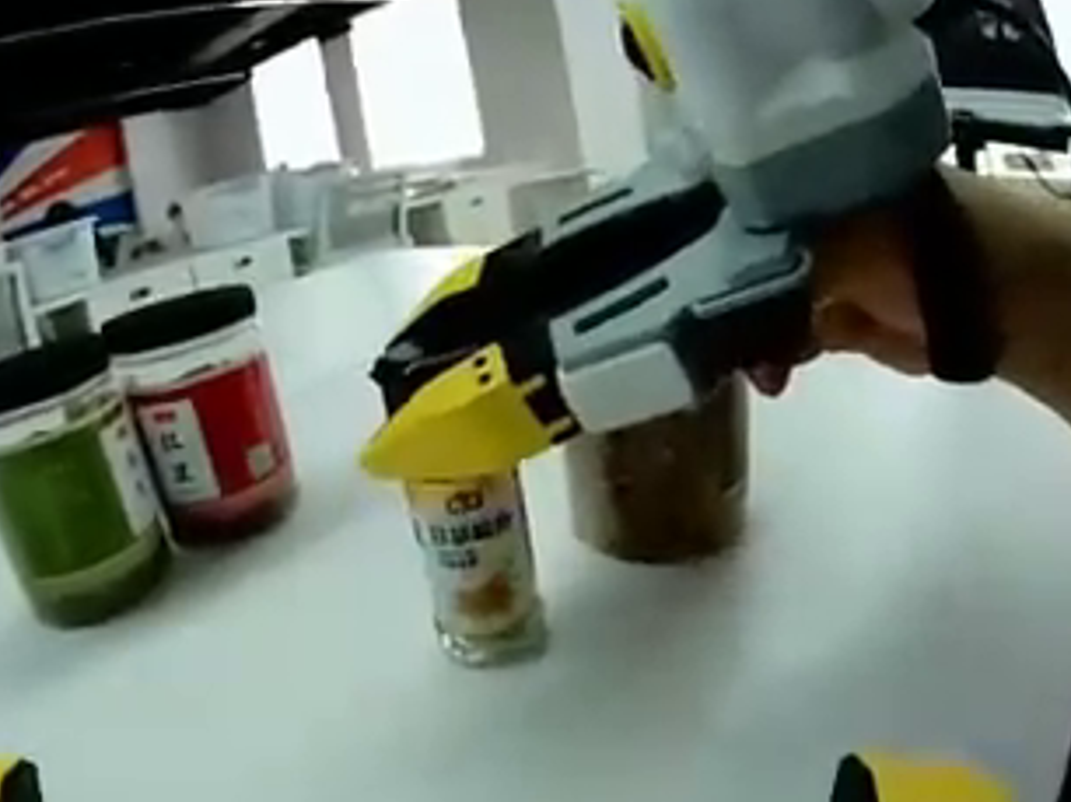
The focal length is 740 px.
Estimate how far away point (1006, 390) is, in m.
0.364
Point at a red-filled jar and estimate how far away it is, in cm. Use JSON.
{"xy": [187, 351], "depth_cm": 33.9}
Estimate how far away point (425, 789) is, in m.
0.201
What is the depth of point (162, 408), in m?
0.344
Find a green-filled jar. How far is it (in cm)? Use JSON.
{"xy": [40, 418], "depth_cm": 28.5}
